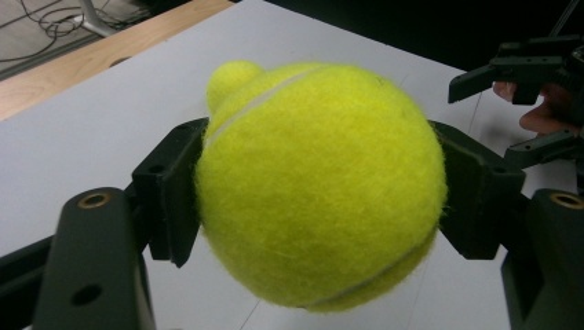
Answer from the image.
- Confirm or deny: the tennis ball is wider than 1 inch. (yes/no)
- yes
